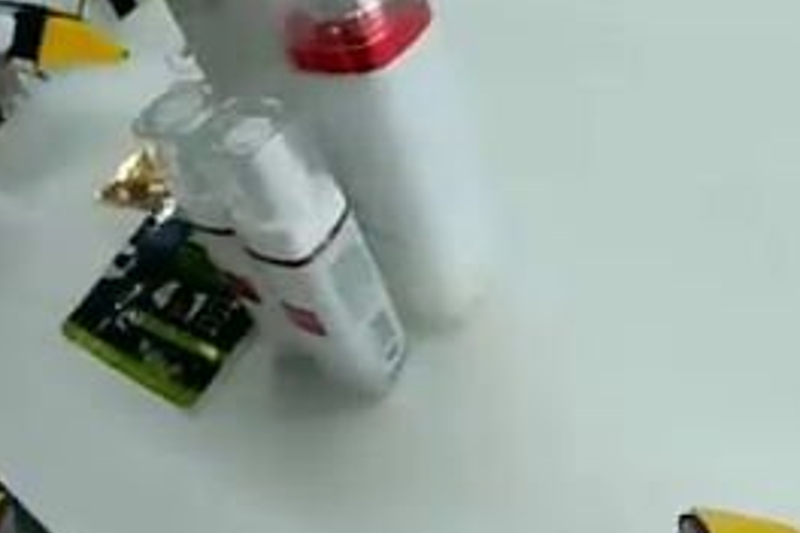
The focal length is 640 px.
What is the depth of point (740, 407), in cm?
17.8
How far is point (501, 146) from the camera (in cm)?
31.5
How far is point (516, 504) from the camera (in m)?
0.187
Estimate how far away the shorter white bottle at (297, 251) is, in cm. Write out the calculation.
Actual size ≈ 3.4 cm
Endpoints: (254, 272), (356, 224)
Apparent size = √((356 - 254)² + (272 - 224)²) = 113 px
Depth = focal length · actual size / apparent size = 640 · 3.4 / 113 = 19.3 cm
